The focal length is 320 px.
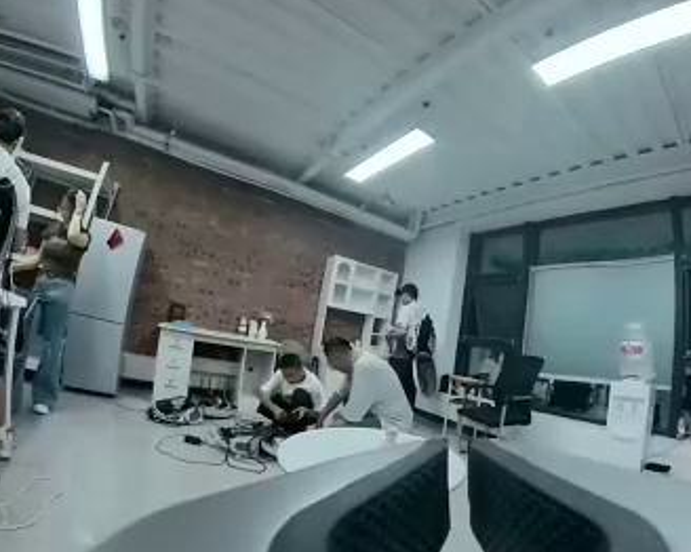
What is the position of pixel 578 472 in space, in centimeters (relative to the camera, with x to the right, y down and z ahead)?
(6.3, 5.9, 6.6)

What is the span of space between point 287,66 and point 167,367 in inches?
109.16

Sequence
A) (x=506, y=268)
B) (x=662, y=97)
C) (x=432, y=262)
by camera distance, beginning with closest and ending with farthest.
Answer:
1. (x=662, y=97)
2. (x=506, y=268)
3. (x=432, y=262)

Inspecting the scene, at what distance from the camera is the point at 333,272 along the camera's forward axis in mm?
4066

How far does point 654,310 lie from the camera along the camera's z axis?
1.866m

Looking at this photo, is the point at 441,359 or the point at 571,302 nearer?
the point at 571,302

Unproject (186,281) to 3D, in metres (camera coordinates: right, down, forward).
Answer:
(-1.762, 0.051, 3.586)

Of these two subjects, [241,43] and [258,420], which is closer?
[241,43]

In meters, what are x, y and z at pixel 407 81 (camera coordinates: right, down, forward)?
(0.365, -1.394, 2.053)

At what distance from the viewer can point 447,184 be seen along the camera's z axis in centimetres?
359.6

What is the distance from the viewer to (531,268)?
10.372 feet

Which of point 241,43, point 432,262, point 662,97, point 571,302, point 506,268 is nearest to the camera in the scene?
point 662,97

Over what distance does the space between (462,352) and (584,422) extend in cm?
181.8

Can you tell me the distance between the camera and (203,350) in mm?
3506

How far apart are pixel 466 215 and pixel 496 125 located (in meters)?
1.587

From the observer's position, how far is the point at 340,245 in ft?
14.556

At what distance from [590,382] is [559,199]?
1.903 m

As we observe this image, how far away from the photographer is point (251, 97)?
112.46 inches

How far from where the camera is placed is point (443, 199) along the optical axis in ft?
13.069

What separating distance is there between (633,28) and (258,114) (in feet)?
10.315

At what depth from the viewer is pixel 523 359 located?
8.037 feet

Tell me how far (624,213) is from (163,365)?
4.678 m
